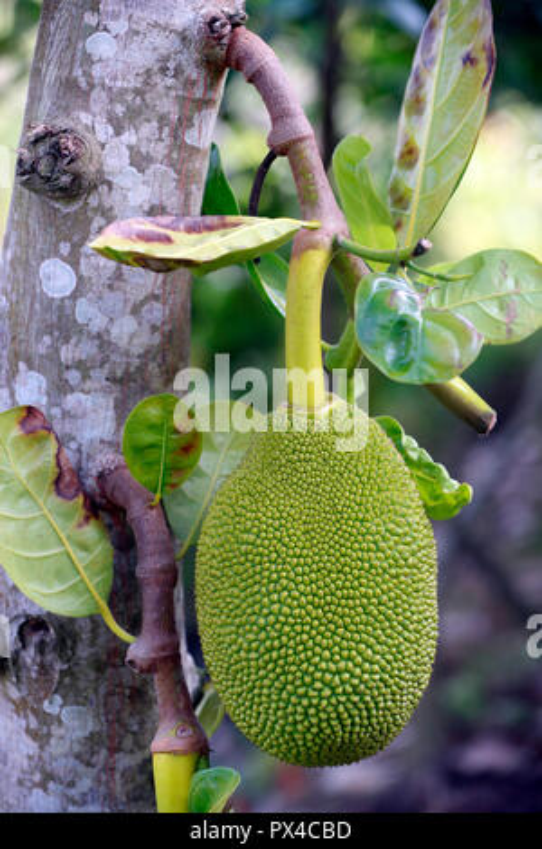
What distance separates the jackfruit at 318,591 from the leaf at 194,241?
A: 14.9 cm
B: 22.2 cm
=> B
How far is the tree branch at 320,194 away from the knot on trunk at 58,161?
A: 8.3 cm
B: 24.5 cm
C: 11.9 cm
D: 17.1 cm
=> D
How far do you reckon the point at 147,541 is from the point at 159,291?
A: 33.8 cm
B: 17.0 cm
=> B
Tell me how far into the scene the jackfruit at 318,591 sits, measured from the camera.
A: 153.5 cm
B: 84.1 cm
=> B
